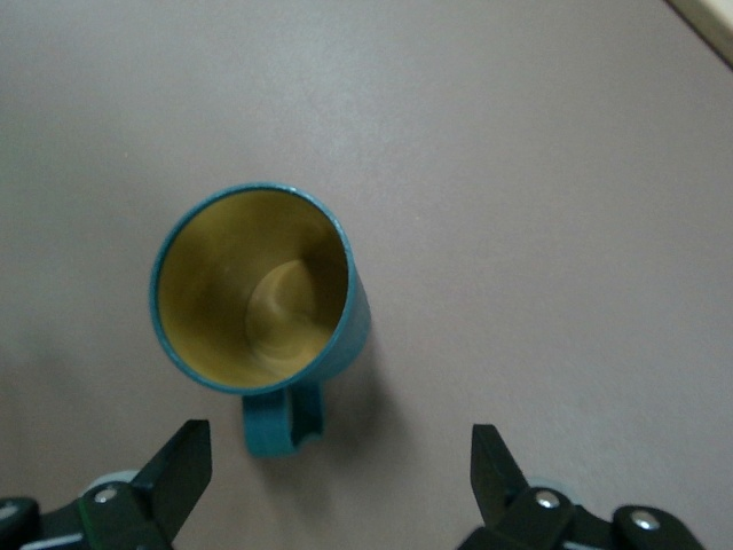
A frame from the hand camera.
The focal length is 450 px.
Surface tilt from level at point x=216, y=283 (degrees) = 90 degrees
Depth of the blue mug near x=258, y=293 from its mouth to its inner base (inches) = 3.7 inches
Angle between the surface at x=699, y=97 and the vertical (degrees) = 90 degrees
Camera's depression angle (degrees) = 75 degrees
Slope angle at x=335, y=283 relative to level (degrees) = 9 degrees
